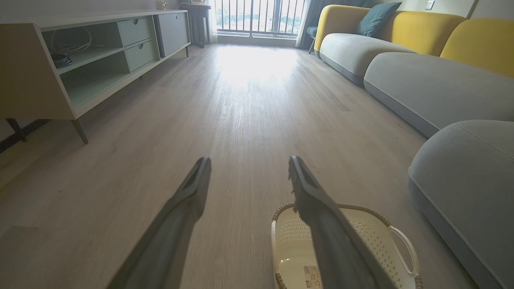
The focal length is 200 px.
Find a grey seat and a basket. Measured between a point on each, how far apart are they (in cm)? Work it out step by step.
Grey seat: at (461, 169), depth: about 50.1 cm
Basket: at (295, 264), depth: about 52.0 cm
Gap across the image: about 51.3 cm
Depth gap = 52.0 - 50.1 = 1.9 cm
Total distance = sqrt(gap across the image^2 + depth gap^2) = sqrt(51.3^2 + 1.9^2) = 51.3 cm
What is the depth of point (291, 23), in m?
3.470
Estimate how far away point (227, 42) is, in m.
3.390
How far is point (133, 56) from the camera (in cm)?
125.6
